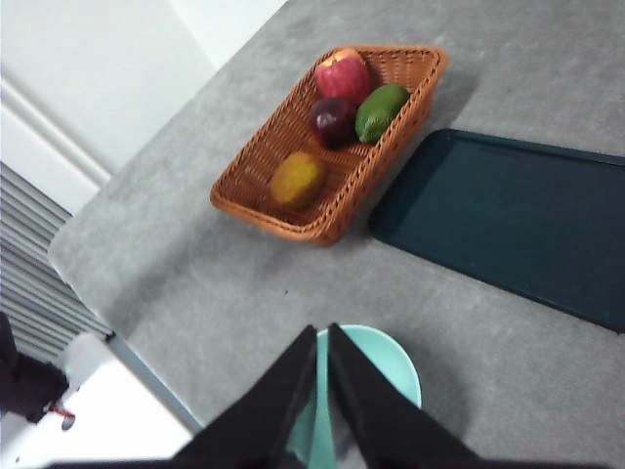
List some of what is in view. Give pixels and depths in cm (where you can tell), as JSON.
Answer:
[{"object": "golden fruit", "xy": [298, 180], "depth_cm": 49.7}, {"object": "wicker basket", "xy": [283, 213]}]

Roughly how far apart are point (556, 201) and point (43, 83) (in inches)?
53.49

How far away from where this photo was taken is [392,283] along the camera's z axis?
43.1cm

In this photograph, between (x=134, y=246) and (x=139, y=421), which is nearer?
(x=139, y=421)

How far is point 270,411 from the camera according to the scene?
0.079 meters

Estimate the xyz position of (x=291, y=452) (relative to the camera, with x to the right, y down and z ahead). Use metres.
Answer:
(-0.005, 0.041, 0.082)

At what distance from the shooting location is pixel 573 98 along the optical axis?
1.544 feet

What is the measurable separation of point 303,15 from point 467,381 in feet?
2.456

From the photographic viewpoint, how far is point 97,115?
1374mm

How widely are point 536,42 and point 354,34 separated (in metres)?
0.295

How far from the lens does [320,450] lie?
1.174 feet

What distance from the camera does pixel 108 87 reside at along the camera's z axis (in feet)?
4.498

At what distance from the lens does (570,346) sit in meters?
0.337

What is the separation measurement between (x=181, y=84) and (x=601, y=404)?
5.049 feet

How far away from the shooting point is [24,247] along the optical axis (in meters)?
1.346

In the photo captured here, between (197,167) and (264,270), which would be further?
(197,167)

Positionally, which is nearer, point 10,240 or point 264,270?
point 264,270

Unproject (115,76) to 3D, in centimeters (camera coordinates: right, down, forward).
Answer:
(-63.5, -48.7, 137.5)
